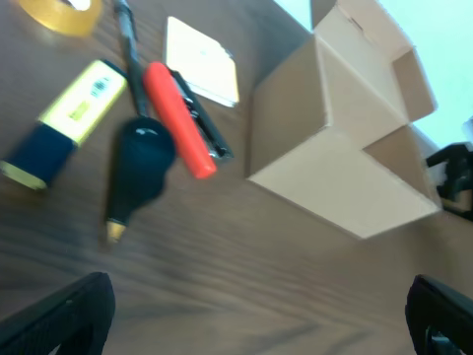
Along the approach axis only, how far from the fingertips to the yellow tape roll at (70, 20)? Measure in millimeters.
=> 192 millimeters more.
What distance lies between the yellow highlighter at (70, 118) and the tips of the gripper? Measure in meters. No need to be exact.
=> The fingertips are 0.17 meters from the yellow highlighter at (70, 118).
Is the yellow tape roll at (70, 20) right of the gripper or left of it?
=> Left, as far as I can tell.
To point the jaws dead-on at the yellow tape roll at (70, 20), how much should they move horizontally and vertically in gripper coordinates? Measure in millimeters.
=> The sideways and vertical offset from the gripper's axis to the yellow tape roll at (70, 20) is 139 millimeters left and 74 millimeters up.
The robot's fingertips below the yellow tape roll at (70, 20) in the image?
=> Yes.
